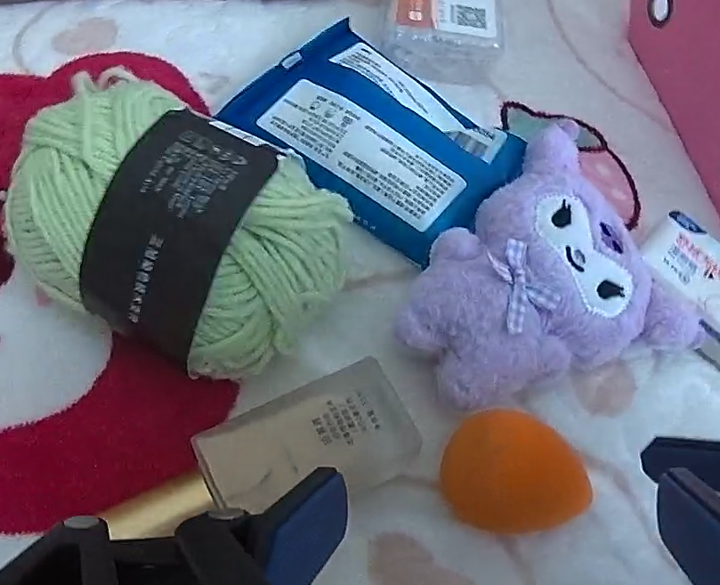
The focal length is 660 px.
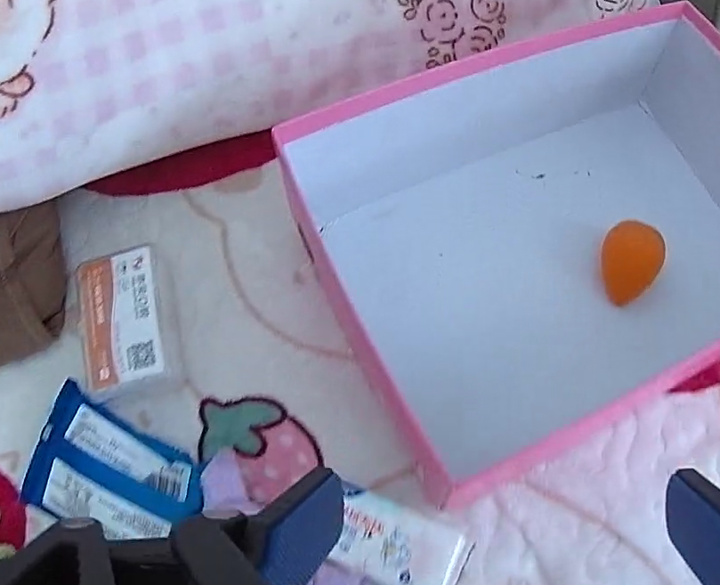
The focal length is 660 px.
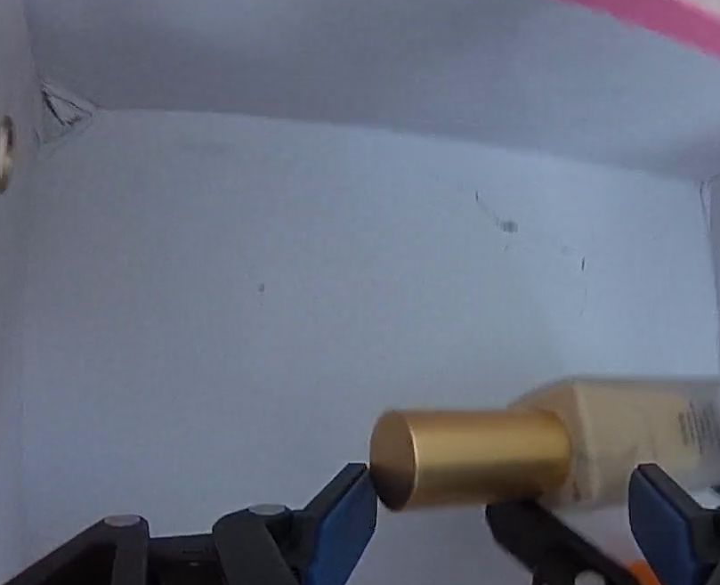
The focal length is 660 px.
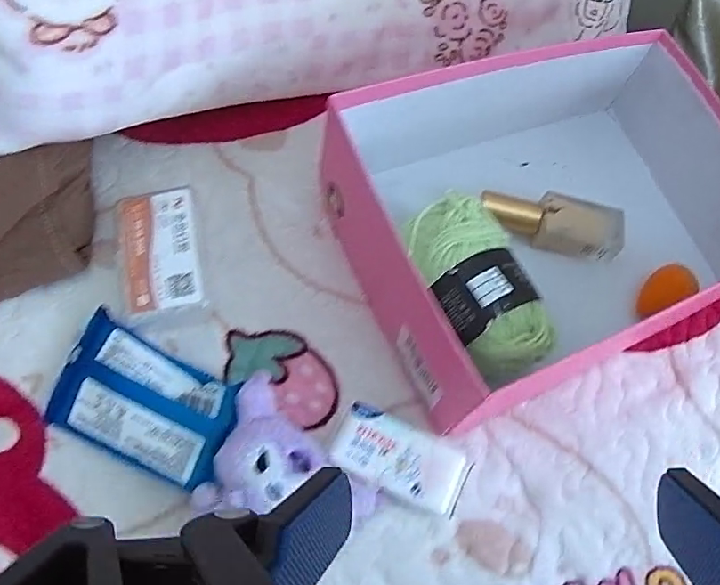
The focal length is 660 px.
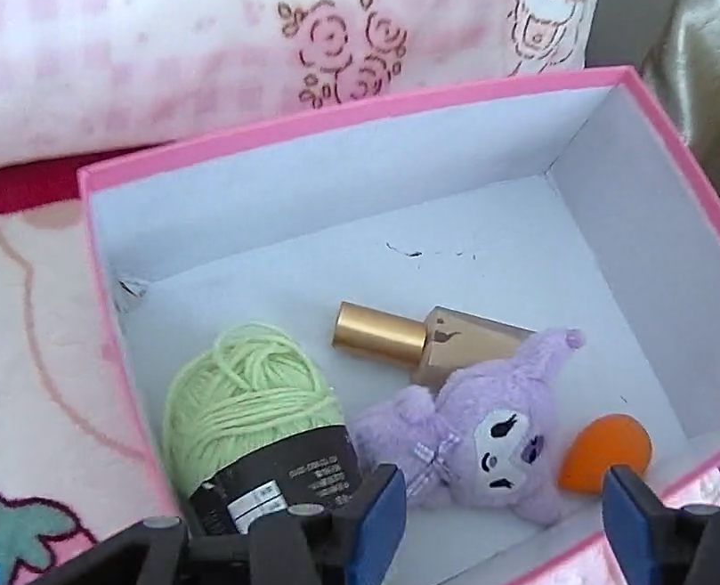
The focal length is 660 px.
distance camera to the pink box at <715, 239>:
30.5 cm
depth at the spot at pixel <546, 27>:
42.4 cm
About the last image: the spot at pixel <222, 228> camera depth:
32.4 cm
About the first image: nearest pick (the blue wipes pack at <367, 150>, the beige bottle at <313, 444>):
the beige bottle
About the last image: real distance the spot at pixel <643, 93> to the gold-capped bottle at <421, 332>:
17.5 cm
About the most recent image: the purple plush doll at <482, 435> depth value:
28.6 cm
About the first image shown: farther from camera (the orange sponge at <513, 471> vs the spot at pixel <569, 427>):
the spot at pixel <569, 427>
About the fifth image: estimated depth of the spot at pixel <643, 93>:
32.3 cm
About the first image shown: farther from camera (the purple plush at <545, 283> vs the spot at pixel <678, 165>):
the spot at pixel <678, 165>
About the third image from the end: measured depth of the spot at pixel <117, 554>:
8.6 cm
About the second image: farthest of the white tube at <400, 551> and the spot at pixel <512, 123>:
the spot at pixel <512, 123>
